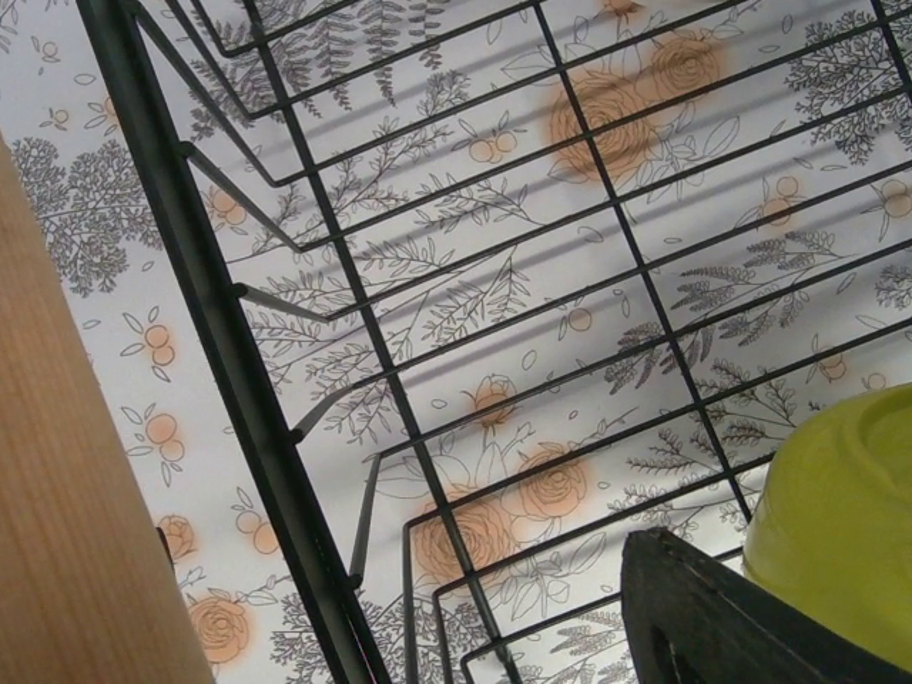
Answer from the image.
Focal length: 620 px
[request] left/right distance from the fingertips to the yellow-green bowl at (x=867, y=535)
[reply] Right by 4.8 inches
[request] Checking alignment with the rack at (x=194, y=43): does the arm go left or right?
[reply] Left
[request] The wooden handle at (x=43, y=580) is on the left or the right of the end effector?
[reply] Left
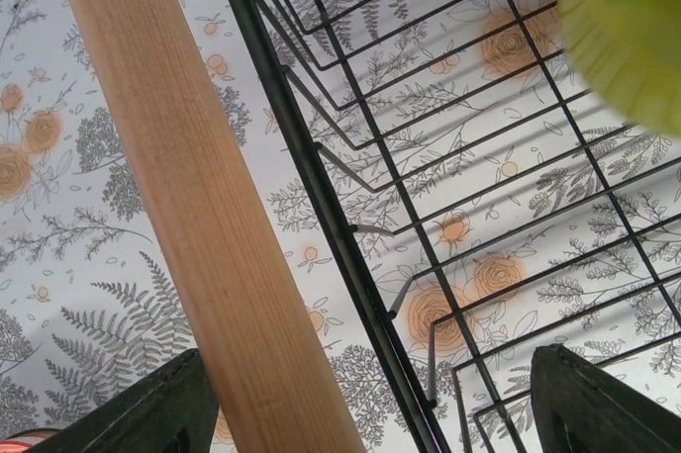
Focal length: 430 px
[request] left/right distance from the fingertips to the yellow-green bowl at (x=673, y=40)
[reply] Right by 4.3 inches
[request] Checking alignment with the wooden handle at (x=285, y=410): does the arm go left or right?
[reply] Left
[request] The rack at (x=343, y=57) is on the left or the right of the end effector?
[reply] Left
